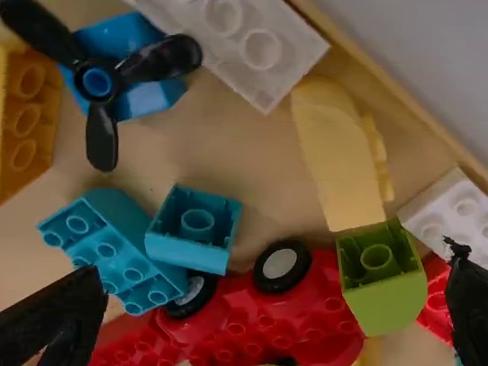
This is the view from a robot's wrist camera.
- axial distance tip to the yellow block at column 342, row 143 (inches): 1.1
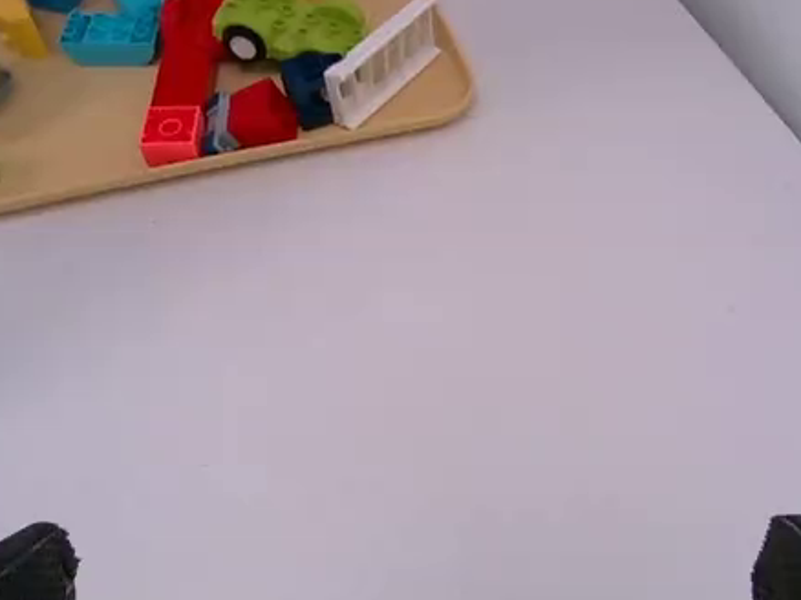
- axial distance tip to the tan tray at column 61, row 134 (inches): 14.8
